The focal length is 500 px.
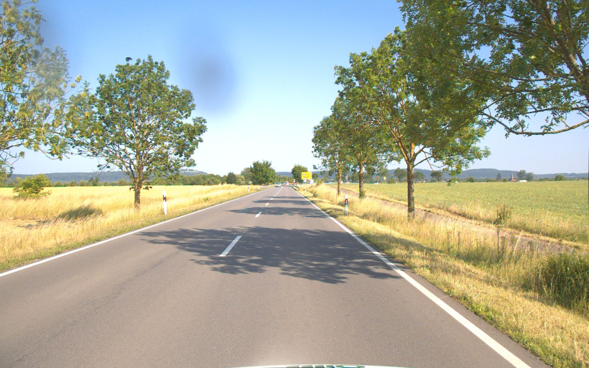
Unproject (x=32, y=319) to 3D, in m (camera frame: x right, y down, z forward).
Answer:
(-2.98, 1.47, 5.54)

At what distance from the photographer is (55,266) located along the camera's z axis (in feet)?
29.3

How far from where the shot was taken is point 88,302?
20.8ft

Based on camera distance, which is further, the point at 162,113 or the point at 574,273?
the point at 162,113

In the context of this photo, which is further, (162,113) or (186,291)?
(162,113)

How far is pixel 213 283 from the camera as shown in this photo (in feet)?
24.8

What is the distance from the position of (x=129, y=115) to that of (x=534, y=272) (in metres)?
22.4

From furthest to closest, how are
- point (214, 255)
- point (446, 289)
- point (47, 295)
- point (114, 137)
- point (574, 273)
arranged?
point (114, 137)
point (214, 255)
point (574, 273)
point (446, 289)
point (47, 295)

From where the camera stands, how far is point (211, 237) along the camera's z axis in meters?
13.9

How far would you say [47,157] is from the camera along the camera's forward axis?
12433mm

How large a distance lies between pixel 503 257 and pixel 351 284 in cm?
516

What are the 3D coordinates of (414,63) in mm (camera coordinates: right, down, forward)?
(1971, -1920, 8442)

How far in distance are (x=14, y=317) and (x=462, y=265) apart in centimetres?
789

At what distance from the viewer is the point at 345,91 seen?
22621 mm

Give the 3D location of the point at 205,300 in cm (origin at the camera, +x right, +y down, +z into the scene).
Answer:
(-122, 148, 644)

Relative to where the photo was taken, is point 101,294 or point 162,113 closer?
point 101,294

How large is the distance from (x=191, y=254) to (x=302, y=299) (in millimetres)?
4686

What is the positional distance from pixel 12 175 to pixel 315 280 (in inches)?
403

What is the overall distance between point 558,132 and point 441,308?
380cm

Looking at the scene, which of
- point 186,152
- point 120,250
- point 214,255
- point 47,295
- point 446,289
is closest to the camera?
point 47,295

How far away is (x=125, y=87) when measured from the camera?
25528 mm

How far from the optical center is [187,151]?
99.2 ft

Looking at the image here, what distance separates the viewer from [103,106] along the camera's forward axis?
26155 millimetres
